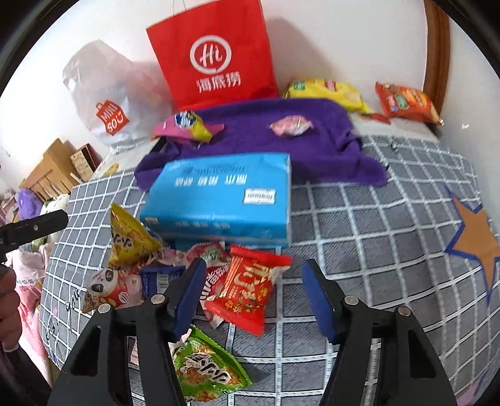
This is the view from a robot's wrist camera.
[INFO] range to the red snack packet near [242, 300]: 14.2cm
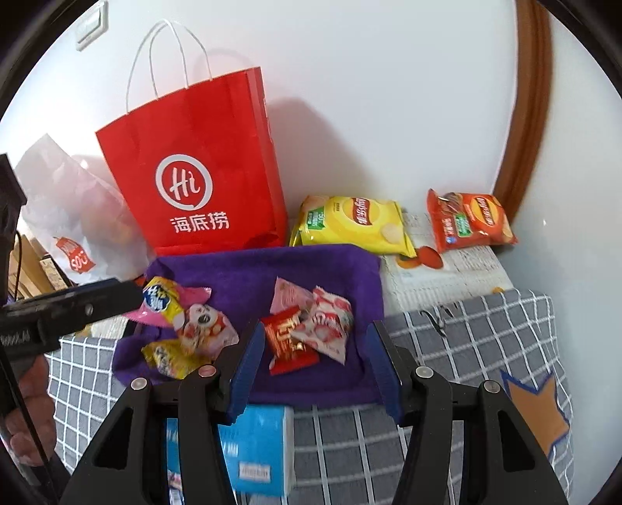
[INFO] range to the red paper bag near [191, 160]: 23.4cm
